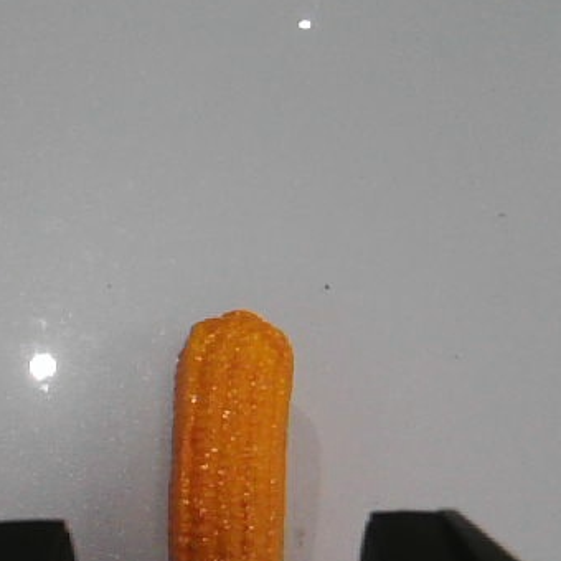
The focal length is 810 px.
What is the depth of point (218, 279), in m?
0.37
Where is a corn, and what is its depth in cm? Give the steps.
Pixel: (235, 362)
Endpoints: (171, 498), (285, 504)
Apparent size = √((285 - 171)² + (504 - 498)²) = 114 px
Physical size ≈ 3.9 cm
Depth = focal length × physical size / apparent size = 810 × 3.9 / 114 = 27.7 cm
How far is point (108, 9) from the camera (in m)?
0.47
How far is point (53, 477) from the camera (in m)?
0.32
